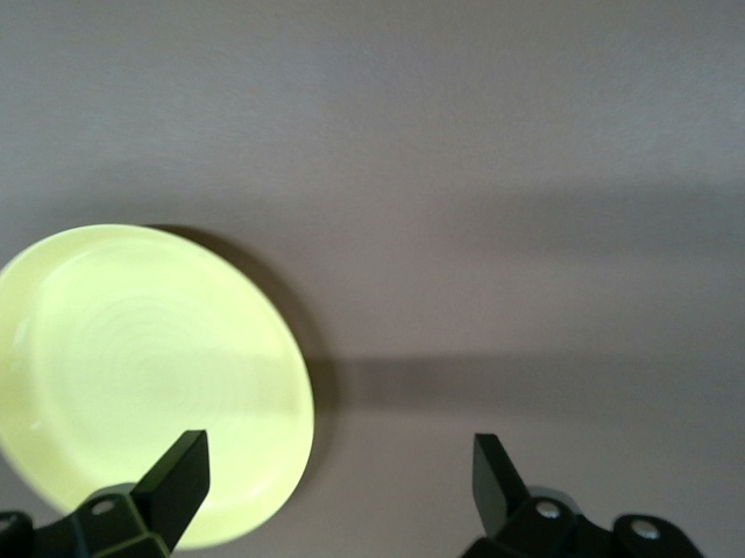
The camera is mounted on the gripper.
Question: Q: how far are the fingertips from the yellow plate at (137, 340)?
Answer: 0.139 m

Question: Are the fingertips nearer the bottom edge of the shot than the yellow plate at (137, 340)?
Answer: yes

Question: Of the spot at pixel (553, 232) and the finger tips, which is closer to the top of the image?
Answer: the spot at pixel (553, 232)

